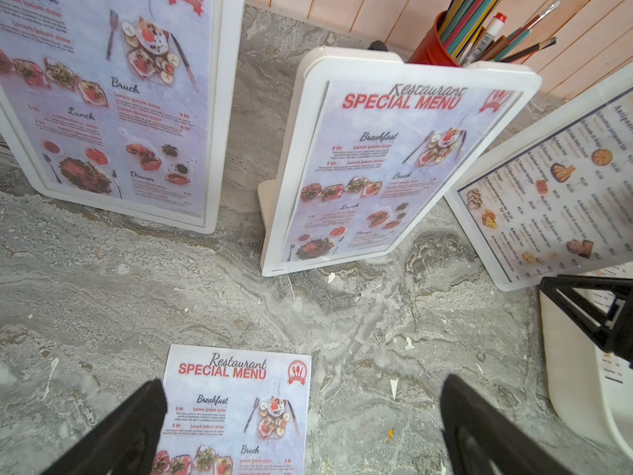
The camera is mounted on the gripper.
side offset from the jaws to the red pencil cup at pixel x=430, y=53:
16 cm to the right
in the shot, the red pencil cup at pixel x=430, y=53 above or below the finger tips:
above
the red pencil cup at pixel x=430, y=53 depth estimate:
34 cm
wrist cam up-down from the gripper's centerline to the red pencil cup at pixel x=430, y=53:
11 cm up
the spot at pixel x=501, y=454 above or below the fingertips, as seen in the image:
below
